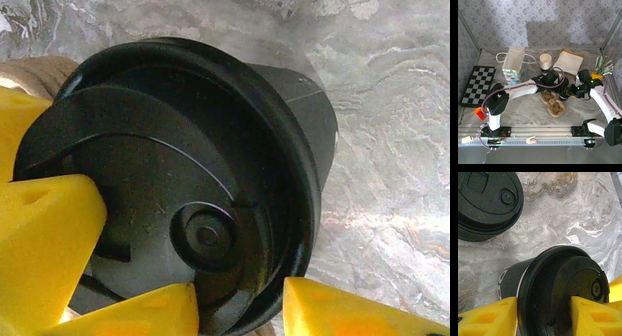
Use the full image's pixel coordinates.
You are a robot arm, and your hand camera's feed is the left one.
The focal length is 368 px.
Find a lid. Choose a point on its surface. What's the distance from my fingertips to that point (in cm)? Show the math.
Where the fingertips would meet: at (240, 296), depth ≈ 9.3 cm
Lid: at (188, 205), depth ≈ 8.3 cm
Forward = object depth − fingertip depth = 8.3 − 9.3 = -1.0 cm
Right of the fingertips ≈ -1.2 cm
Down from the fingertips ≈ -2.5 cm
Total distance = √(forward² + right² + down²) = √((-1.0)² + (-1.2)² + (-2.5)²) = 2.9 cm
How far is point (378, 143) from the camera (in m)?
0.181
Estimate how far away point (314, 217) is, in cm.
8.7
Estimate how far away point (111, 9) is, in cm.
22.5
